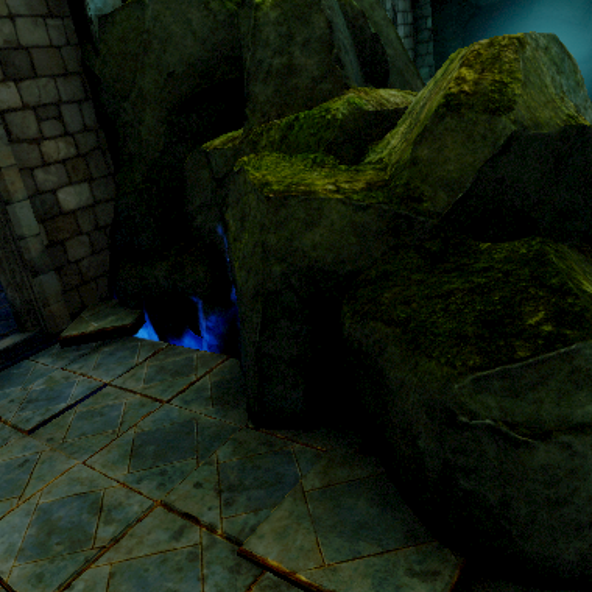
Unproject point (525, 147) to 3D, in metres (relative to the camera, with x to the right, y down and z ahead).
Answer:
(1.32, -0.87, 3.23)

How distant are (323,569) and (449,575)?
23.1 inches

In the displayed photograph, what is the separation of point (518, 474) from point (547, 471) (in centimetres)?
11

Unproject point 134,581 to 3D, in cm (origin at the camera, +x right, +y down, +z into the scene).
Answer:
(-90, 159, 260)

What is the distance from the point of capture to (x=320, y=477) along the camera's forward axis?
3.16 meters

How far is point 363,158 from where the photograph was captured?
4376mm

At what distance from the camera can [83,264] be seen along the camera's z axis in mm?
6616

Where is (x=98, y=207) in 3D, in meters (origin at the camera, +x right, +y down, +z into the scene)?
(-2.81, -1.24, 6.78)

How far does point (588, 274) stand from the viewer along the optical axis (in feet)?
9.42

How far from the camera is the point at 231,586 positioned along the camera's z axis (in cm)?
253

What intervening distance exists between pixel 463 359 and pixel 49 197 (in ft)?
18.7

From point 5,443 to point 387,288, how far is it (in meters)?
3.55

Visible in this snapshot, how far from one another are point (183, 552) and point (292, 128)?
11.6 feet

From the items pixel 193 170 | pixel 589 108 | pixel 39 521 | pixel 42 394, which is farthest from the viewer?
pixel 193 170

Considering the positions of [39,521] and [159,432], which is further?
[159,432]

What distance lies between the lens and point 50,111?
20.0ft

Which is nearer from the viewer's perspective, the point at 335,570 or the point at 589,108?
the point at 335,570

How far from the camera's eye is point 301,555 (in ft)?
8.52

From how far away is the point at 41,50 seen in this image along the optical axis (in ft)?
19.6

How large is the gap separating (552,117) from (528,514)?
230 cm

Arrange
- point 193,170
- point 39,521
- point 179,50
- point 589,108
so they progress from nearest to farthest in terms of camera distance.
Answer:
1. point 39,521
2. point 589,108
3. point 193,170
4. point 179,50

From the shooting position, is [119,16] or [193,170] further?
[119,16]

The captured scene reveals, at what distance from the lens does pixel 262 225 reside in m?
3.64
